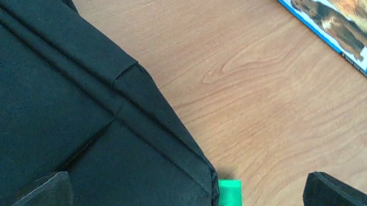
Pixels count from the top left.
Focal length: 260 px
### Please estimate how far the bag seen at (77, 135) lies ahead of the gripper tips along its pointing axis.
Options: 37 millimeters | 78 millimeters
78 millimeters

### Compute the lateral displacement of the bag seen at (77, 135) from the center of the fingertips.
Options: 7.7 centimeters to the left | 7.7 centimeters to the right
7.7 centimeters to the left

